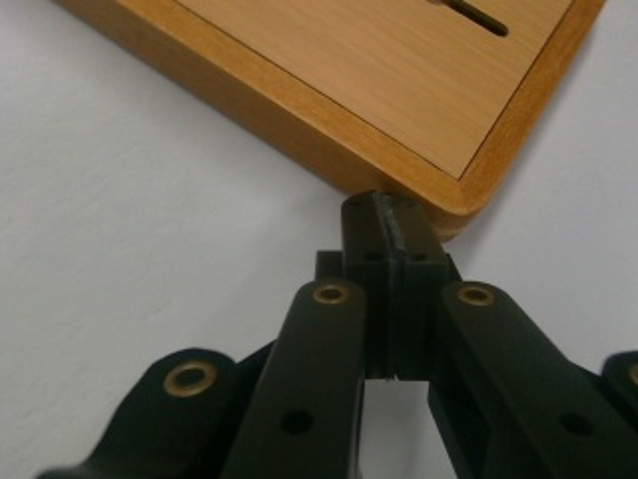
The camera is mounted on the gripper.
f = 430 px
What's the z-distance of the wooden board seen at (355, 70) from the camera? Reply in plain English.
Depth: 11.2 cm.
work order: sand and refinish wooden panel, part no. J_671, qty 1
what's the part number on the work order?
J_671
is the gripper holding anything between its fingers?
no, its fingers look closed with nothing visible between them, right by the corner of a wooden object.
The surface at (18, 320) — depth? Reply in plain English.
Estimated at 10.1 cm.
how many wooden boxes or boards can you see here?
there's just one.
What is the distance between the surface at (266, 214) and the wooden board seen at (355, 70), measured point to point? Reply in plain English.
I get 4.4 cm.
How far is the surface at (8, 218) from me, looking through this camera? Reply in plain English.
11.0 cm.
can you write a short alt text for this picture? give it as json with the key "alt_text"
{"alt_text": "a black robot gripper by the rounded corner of a wooden object on a white surface"}
